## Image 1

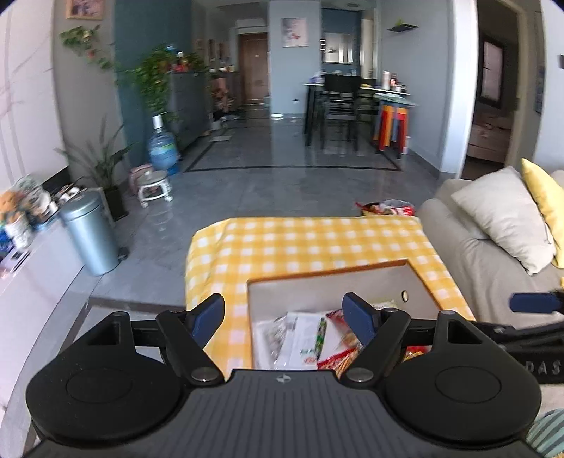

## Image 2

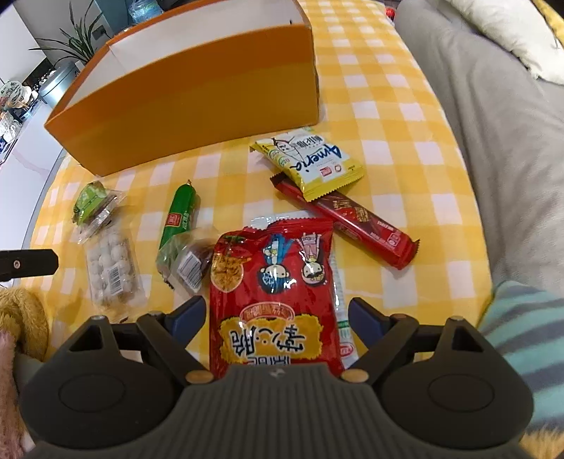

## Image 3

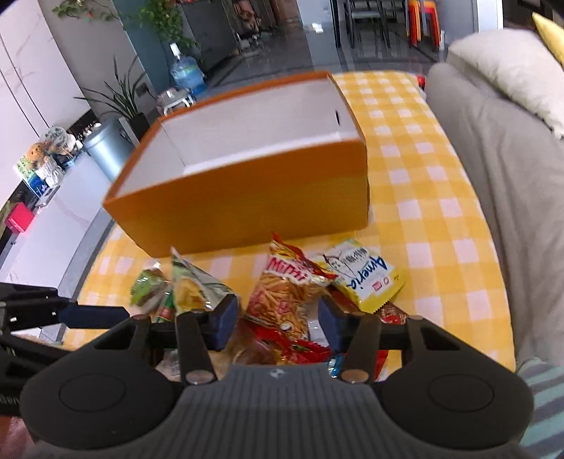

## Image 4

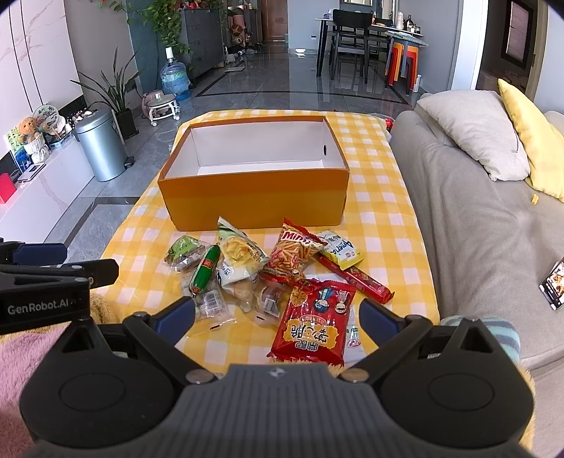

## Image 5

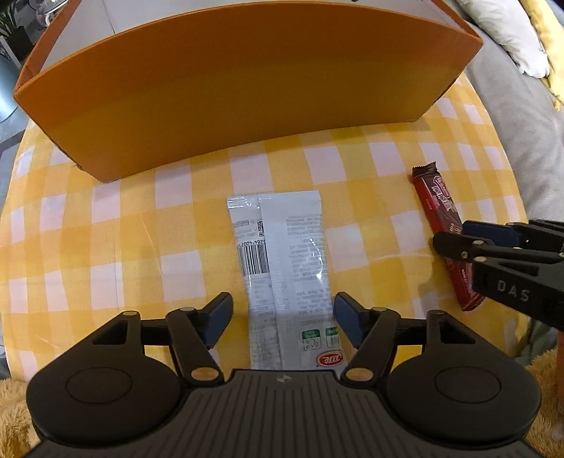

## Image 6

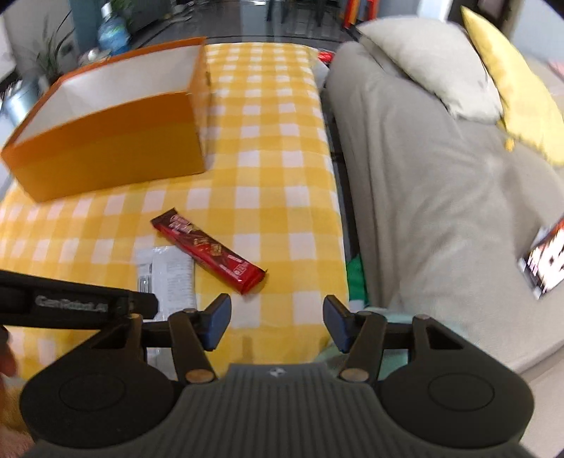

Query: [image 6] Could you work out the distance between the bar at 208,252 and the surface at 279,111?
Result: 1 ft
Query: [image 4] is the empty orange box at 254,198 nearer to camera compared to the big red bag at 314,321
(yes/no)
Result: no
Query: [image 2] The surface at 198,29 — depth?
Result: 1 ft
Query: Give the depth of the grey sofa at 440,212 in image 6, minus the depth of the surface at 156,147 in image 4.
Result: -4 ft
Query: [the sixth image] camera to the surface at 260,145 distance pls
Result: 1 ft
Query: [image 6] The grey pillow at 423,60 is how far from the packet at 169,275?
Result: 2 ft
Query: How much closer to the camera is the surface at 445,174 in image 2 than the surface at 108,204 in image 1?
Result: 4 ft
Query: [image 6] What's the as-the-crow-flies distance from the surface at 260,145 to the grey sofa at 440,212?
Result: 1 ft
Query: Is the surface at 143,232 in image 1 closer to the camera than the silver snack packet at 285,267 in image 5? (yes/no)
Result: no
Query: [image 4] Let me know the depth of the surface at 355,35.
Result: 8 ft
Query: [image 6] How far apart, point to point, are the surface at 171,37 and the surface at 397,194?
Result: 9 ft
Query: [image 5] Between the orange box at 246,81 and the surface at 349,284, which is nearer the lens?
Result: the orange box at 246,81
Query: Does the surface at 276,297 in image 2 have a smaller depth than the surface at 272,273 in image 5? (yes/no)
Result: yes
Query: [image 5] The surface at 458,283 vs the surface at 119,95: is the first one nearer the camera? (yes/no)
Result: no
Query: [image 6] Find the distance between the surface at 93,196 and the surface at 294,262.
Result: 1 ft
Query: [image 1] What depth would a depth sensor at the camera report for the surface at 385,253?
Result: 2 ft
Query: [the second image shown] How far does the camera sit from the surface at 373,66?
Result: 1 ft
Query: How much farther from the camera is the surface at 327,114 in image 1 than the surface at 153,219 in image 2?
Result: 8 ft
